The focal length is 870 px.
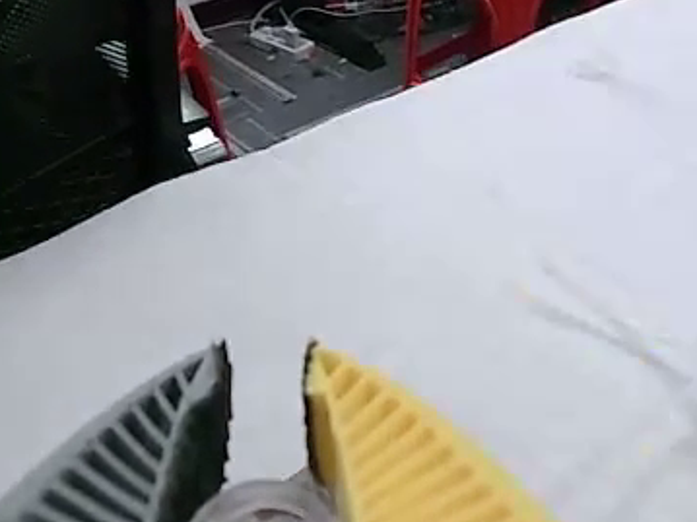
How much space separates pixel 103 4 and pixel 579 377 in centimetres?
34.0

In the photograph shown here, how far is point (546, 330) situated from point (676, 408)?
0.052m

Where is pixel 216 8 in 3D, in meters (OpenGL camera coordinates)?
(-0.329, 0.631, -2.146)

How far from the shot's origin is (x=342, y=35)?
6.631ft

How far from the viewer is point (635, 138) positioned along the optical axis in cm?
43.0

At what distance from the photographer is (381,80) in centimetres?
185.1

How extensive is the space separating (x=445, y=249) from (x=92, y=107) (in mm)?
269

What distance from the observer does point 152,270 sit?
37.1cm

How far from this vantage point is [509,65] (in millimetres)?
491

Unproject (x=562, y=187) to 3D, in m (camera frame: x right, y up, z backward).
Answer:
(0.097, 0.034, -0.402)

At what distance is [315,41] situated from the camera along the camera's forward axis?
1999mm

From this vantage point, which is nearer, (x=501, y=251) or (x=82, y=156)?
(x=501, y=251)

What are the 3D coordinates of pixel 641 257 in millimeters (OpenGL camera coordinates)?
(119, 2, -364)

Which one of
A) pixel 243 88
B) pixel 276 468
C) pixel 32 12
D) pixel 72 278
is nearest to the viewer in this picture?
pixel 276 468

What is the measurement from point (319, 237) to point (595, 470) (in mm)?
151

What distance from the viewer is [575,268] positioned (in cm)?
36.1

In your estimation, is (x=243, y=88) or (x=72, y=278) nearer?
(x=72, y=278)

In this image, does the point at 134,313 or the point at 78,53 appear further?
the point at 78,53

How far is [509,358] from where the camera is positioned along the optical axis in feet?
1.068

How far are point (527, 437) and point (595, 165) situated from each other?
6.50 inches

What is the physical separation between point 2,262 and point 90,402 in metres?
0.098

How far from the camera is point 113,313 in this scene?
1.153 feet

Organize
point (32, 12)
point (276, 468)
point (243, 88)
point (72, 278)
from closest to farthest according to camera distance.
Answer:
point (276, 468) < point (72, 278) < point (32, 12) < point (243, 88)
